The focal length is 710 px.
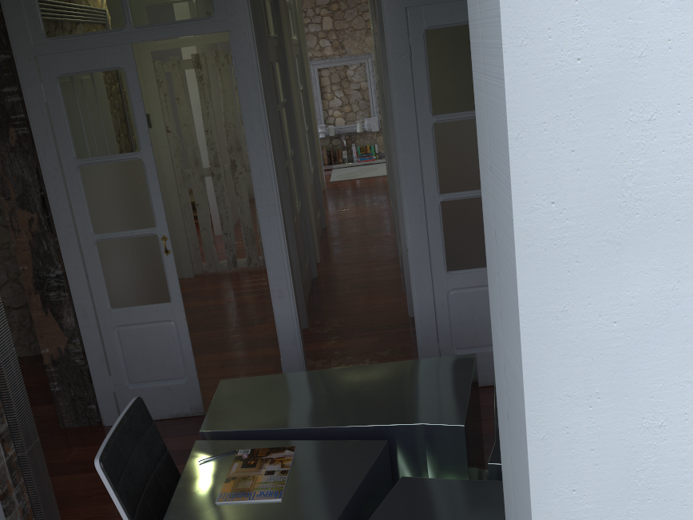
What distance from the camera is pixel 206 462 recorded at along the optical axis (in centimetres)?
259

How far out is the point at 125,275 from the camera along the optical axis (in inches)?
160

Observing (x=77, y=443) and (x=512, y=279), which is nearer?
(x=512, y=279)

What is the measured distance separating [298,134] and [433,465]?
4423 mm

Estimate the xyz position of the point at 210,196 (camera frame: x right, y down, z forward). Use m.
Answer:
(-1.62, -0.75, 8.41)

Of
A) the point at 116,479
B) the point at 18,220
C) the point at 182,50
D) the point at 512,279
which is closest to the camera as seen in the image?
the point at 512,279

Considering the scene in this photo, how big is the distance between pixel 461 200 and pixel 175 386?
2.01 m

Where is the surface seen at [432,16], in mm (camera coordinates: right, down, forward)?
(439, -1246, 3582)

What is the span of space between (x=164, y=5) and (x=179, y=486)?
2.41 metres

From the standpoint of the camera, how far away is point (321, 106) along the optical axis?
11939 millimetres

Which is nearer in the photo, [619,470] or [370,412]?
[619,470]

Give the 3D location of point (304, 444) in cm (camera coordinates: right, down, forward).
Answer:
(-15, 68, 261)

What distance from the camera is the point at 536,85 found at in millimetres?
892

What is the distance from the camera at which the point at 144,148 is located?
12.5 ft

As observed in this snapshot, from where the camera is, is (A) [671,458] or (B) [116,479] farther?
(B) [116,479]

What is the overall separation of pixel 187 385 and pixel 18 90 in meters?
1.90

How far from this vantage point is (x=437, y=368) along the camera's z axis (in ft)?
10.0

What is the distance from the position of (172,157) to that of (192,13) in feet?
10.6

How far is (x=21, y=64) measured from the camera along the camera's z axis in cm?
368

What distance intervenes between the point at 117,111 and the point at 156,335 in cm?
130

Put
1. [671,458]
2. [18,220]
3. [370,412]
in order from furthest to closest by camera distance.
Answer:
[18,220], [370,412], [671,458]

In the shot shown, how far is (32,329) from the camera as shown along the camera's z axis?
5500mm

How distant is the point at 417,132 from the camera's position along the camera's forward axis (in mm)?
3751
